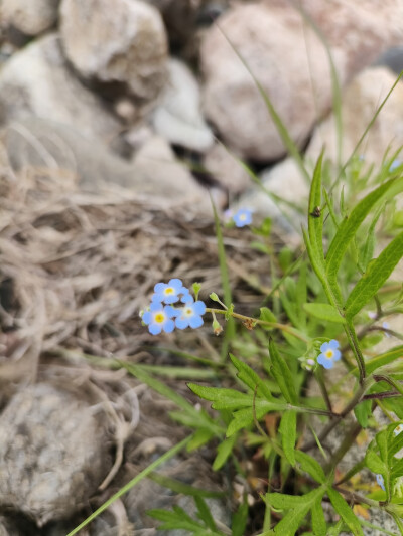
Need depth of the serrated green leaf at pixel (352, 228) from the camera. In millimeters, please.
About 172mm.

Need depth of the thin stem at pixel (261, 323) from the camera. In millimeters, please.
About 210mm.

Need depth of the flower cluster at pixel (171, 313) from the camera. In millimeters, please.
About 198mm.

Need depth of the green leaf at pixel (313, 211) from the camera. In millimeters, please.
About 176mm.

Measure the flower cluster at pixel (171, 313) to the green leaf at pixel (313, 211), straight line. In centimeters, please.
They're about 4.9cm apart.

